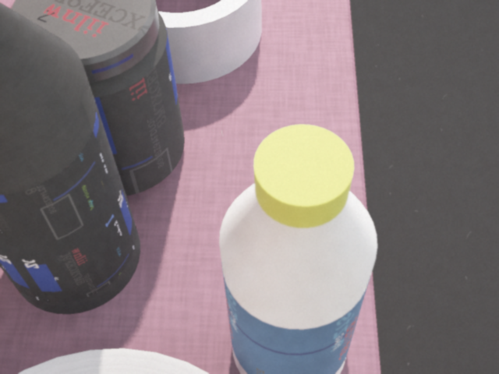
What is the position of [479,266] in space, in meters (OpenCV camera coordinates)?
(0.450, 0.156, 1.302)

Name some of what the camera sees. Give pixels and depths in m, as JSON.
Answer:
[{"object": "bottle", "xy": [296, 256], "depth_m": 0.213}]

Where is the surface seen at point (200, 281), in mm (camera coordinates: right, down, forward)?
(-25, 49, 348)

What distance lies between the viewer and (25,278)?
0.307 meters

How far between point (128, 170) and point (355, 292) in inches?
6.52

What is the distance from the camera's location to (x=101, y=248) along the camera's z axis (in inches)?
12.03

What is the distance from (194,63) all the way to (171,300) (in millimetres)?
150

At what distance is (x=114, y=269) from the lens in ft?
1.070

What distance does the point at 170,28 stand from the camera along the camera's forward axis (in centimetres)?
38.5

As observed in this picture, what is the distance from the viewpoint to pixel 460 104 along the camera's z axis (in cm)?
152.9

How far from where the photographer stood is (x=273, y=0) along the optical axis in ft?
1.525

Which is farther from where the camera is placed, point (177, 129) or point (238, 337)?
point (177, 129)

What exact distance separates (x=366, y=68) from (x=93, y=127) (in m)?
1.400

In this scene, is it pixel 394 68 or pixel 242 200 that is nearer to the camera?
pixel 242 200

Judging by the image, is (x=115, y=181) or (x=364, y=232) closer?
(x=364, y=232)

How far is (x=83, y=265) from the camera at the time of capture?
30.4 centimetres

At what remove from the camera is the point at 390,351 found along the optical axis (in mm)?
1213
